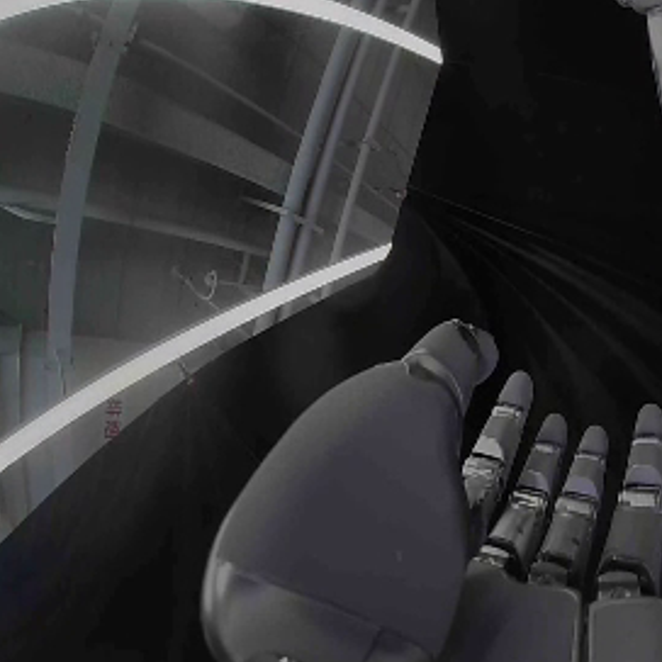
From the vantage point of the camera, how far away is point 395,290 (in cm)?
135.6

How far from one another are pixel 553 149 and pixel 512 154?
0.609ft

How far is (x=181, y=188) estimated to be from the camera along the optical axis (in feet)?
7.67

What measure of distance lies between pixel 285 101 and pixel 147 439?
252.6 centimetres

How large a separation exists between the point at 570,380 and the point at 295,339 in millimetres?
904

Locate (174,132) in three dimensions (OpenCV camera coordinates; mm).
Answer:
(-1034, -998, 1927)

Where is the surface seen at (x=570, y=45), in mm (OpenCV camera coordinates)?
(913, -987, 947)

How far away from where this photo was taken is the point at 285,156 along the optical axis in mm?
2809

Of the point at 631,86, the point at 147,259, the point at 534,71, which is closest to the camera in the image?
the point at 631,86

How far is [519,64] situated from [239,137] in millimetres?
1865

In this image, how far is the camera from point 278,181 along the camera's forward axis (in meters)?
2.68

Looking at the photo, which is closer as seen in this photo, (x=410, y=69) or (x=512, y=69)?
(x=512, y=69)

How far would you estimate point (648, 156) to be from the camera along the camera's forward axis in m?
0.80

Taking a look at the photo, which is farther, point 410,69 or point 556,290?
point 410,69

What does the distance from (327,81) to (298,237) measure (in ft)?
3.54

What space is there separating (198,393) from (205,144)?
1.70 metres

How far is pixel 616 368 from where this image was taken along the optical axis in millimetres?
750

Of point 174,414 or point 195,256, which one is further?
point 195,256

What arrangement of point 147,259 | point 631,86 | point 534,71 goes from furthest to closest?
point 147,259, point 534,71, point 631,86

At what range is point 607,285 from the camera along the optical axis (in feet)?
3.02

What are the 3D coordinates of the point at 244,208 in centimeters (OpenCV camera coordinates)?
(-75.3, -83.0, 278.6)

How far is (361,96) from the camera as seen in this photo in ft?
9.08

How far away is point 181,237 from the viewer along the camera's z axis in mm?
2552
